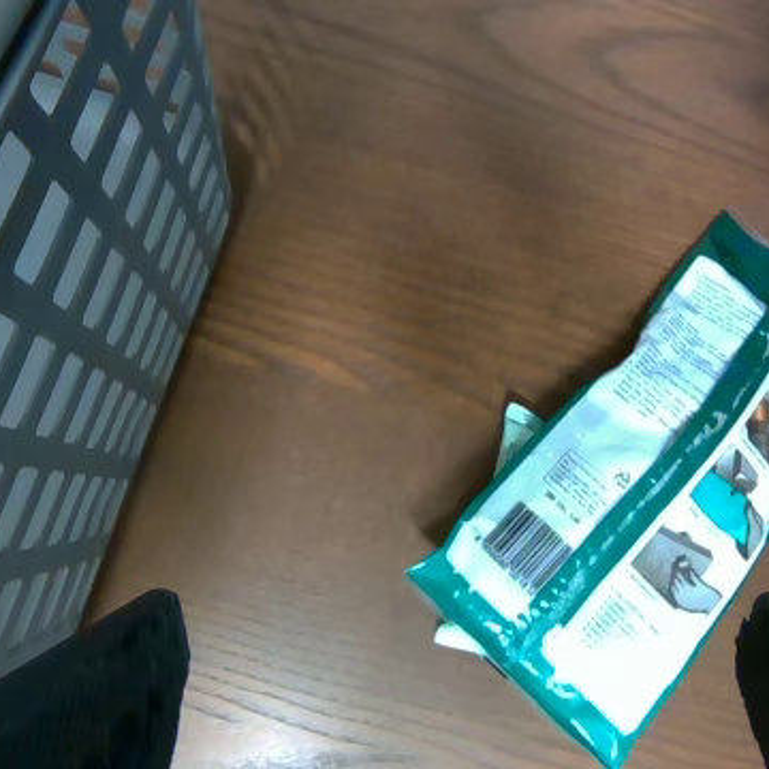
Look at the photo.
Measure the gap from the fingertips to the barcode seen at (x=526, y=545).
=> 255 mm.
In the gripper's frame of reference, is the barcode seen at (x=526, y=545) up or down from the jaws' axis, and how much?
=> 151 mm down.
